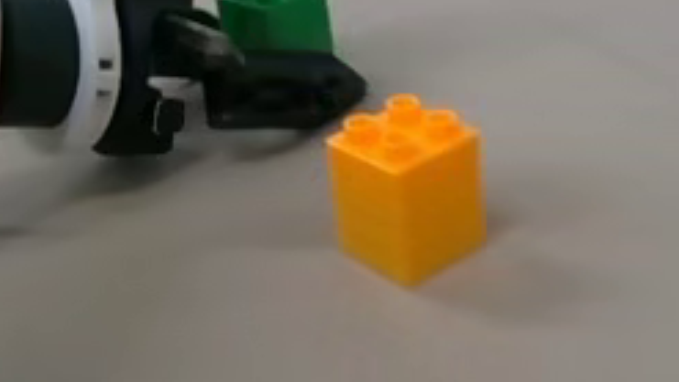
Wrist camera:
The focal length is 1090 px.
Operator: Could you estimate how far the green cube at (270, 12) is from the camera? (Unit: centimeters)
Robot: 40.8 centimeters
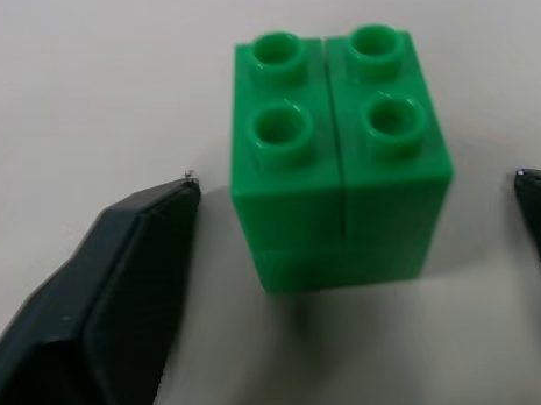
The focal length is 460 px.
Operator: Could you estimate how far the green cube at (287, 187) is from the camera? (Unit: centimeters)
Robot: 6.6 centimeters
